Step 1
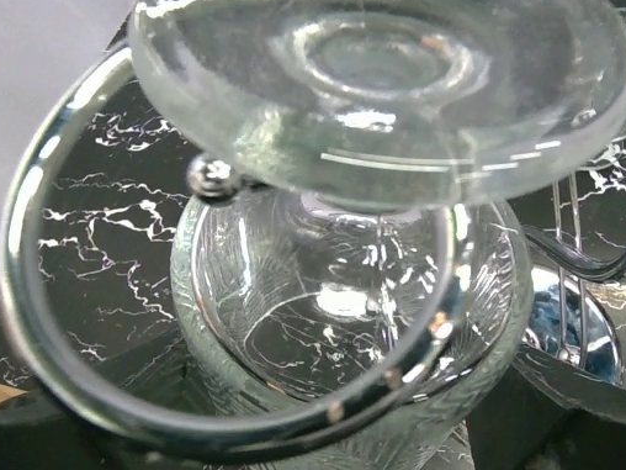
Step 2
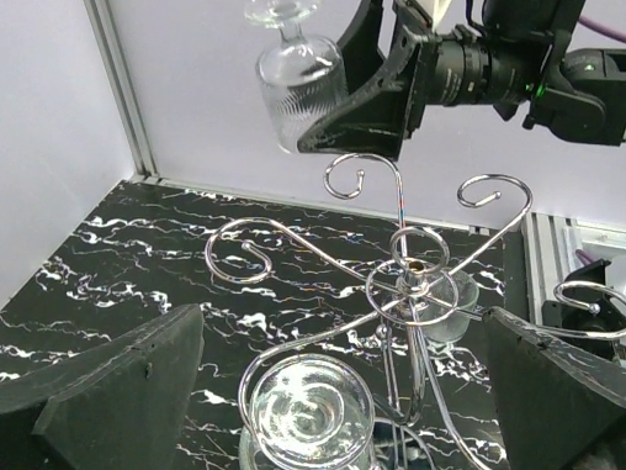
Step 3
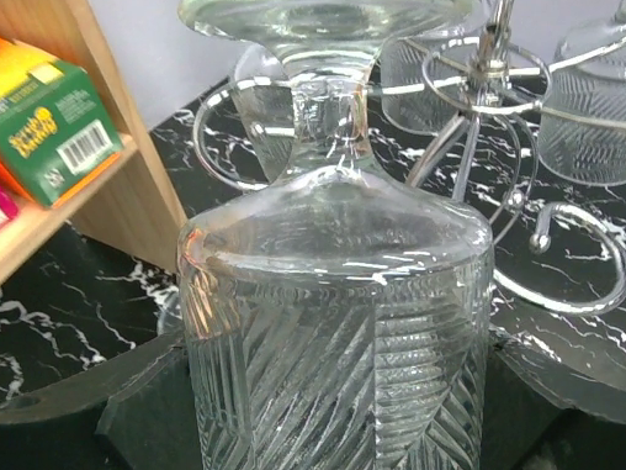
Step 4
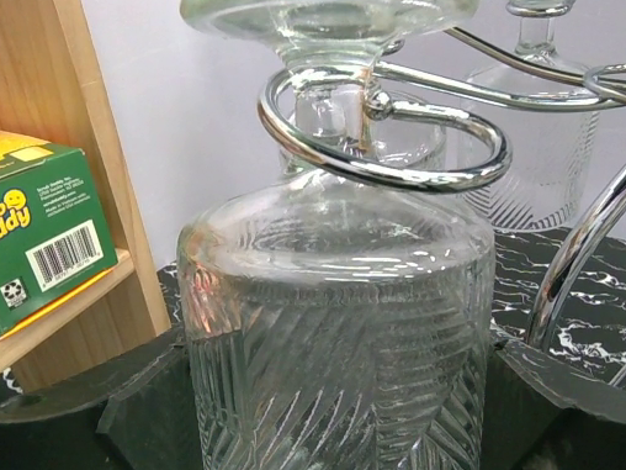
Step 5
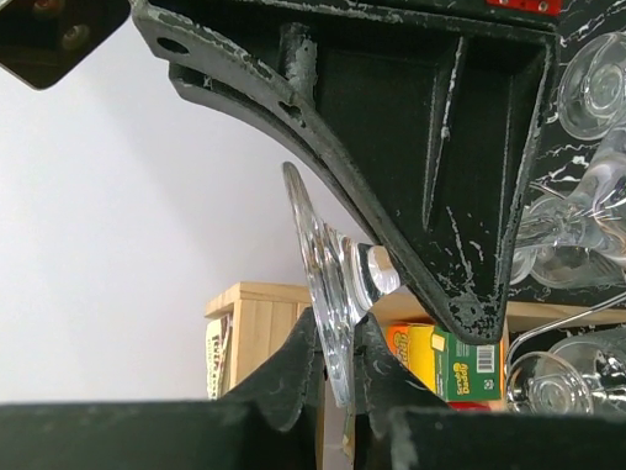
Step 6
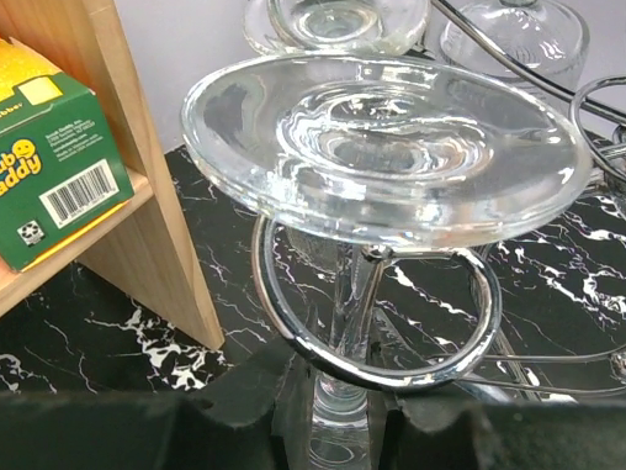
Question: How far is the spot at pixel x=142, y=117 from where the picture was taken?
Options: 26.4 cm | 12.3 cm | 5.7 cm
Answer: 26.4 cm

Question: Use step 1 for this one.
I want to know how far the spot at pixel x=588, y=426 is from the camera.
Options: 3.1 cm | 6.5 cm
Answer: 6.5 cm

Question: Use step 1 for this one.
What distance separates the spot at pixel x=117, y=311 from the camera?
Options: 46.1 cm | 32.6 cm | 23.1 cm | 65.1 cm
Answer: 46.1 cm

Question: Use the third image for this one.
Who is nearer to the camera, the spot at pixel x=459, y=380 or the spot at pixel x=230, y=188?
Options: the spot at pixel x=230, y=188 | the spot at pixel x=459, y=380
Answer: the spot at pixel x=459, y=380

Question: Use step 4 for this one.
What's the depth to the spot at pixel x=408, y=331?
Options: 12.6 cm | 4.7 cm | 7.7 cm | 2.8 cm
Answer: 7.7 cm

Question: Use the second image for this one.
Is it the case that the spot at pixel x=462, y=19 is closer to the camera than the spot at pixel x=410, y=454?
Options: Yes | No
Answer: No

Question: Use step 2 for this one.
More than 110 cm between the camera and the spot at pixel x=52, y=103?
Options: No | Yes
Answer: No

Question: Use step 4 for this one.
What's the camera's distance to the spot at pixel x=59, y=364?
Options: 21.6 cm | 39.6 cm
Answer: 39.6 cm

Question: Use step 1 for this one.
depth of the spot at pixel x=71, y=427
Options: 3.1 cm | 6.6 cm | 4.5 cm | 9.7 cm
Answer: 6.6 cm

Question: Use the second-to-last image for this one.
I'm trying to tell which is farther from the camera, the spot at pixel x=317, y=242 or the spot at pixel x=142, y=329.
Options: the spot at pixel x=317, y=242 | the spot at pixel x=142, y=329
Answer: the spot at pixel x=142, y=329

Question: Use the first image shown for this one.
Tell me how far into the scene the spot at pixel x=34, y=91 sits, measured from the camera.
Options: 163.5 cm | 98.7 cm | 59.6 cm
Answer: 59.6 cm

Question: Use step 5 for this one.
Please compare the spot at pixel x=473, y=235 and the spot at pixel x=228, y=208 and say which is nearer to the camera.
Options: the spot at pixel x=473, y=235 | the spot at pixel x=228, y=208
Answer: the spot at pixel x=473, y=235

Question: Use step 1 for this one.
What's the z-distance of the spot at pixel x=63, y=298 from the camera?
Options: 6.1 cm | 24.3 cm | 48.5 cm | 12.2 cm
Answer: 48.5 cm

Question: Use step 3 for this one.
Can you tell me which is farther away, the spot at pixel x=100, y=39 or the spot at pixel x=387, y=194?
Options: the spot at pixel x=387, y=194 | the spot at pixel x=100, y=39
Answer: the spot at pixel x=100, y=39

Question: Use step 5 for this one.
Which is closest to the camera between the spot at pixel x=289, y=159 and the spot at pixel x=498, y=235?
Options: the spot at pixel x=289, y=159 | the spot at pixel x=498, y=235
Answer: the spot at pixel x=498, y=235

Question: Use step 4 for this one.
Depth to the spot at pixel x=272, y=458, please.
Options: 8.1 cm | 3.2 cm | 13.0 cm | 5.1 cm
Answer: 8.1 cm

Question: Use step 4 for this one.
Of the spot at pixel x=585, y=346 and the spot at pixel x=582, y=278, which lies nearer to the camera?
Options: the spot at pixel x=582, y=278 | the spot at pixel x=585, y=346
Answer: the spot at pixel x=585, y=346

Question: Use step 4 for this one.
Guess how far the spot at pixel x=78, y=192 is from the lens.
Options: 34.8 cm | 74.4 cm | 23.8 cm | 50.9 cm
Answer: 23.8 cm

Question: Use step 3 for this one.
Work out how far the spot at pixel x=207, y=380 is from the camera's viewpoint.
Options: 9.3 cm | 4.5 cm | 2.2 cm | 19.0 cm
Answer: 9.3 cm

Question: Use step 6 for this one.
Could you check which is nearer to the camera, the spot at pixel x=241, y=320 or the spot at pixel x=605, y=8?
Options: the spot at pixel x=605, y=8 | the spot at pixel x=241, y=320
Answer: the spot at pixel x=241, y=320

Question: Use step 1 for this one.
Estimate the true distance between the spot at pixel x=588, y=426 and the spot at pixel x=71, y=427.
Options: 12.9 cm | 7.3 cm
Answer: 7.3 cm

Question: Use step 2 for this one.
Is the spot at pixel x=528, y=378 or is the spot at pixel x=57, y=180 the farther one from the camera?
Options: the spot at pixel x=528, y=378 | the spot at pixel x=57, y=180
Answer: the spot at pixel x=57, y=180

